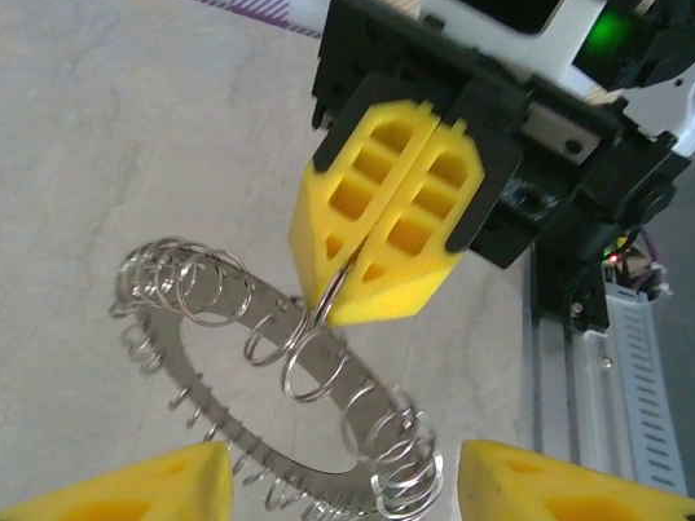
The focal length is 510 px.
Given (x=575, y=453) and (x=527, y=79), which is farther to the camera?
(x=575, y=453)

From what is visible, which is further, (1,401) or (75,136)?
(75,136)

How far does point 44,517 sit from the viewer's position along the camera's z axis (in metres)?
0.063

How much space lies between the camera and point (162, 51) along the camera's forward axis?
605 mm

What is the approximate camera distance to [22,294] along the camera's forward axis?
1.185ft

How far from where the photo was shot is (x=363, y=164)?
146 mm

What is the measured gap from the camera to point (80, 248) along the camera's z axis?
39.8cm

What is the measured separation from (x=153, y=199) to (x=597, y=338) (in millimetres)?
413

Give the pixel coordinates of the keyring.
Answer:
(259, 392)

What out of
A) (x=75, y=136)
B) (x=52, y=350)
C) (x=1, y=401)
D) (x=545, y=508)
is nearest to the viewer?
(x=545, y=508)

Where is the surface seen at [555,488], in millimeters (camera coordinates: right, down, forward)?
(29, 32, 71)

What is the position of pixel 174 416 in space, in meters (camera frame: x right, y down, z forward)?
(-0.114, 0.103, 0.327)

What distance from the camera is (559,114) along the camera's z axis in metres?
0.164

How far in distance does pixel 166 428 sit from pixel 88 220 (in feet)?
0.647

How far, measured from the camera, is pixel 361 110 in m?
0.148

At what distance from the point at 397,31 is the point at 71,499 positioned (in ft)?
0.476

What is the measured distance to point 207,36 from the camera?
64.7 cm

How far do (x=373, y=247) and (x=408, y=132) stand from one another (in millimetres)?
37
